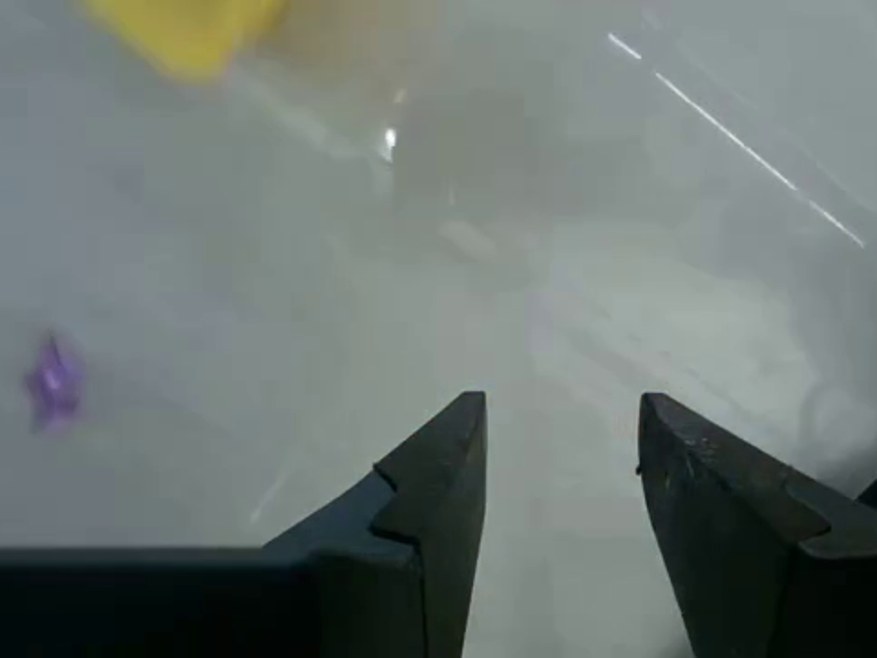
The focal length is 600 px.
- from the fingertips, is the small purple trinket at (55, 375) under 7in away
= Nope.
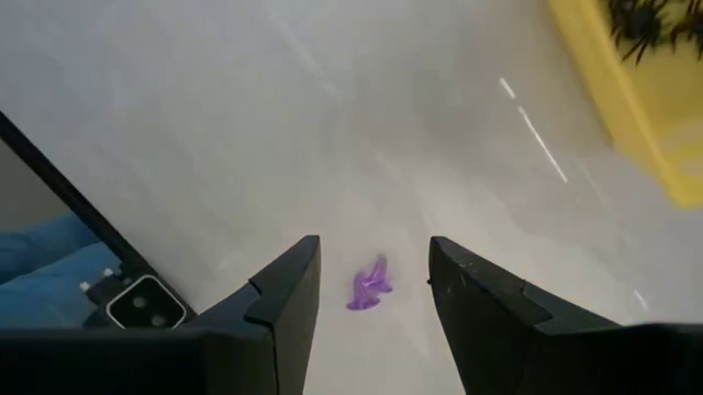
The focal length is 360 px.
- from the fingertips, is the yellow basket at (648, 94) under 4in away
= Nope.
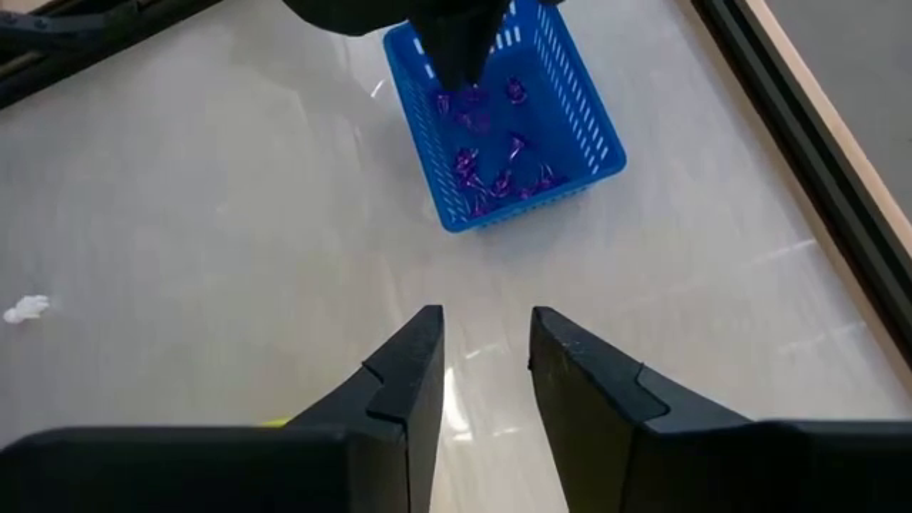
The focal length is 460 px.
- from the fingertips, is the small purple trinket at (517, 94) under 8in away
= Nope.
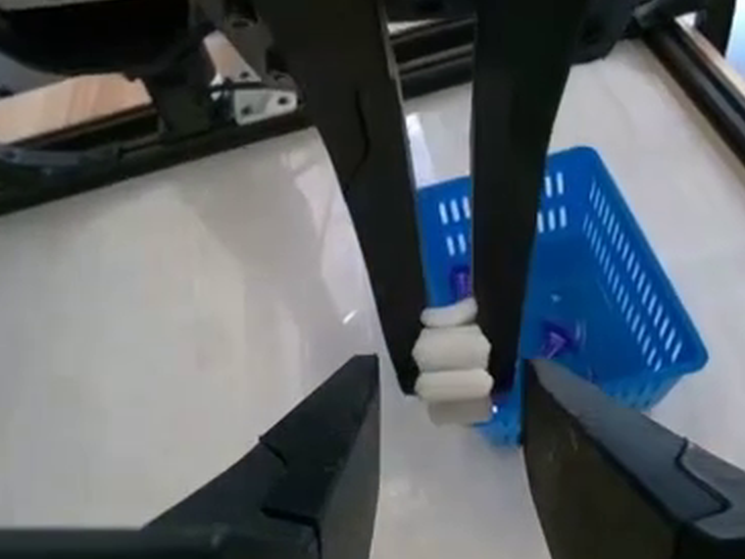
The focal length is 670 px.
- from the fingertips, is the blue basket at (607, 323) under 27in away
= Yep.
